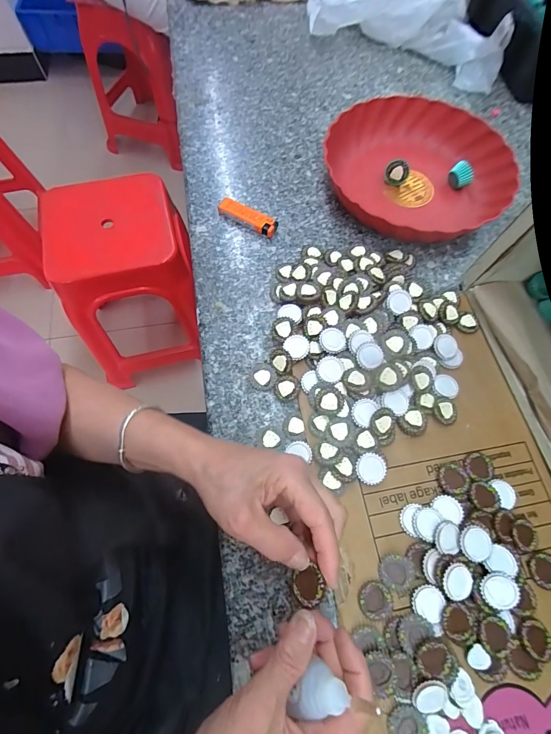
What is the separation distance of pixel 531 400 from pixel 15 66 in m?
2.372

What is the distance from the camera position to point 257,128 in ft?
1.723

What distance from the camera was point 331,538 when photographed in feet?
0.755

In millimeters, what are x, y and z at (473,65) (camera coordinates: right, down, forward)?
(322, -490, 567)

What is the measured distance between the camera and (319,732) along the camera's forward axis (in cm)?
20.0

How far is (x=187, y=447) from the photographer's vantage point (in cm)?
26.6

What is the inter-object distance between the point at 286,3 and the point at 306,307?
66.4 cm

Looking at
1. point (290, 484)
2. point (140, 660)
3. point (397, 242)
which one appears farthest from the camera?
point (397, 242)

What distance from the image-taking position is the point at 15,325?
29.7 cm

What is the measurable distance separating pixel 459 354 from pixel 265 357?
21.1 cm

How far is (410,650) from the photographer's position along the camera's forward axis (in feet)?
0.899

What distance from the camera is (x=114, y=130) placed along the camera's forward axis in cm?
147.4

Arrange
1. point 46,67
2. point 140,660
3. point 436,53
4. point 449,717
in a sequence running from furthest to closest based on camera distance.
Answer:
point 46,67, point 436,53, point 140,660, point 449,717

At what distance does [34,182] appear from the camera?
1310 mm

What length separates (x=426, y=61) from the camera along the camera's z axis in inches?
23.38

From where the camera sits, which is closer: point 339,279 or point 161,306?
point 339,279

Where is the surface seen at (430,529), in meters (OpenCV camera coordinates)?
(0.138, 0.144, 0.309)

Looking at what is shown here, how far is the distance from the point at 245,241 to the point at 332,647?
414mm

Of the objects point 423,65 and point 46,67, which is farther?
point 46,67

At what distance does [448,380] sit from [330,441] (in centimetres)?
14.7

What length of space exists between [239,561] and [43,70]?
2.308 m

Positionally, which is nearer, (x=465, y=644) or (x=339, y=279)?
(x=465, y=644)

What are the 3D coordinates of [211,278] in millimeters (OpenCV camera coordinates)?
(-77, -107, 423)
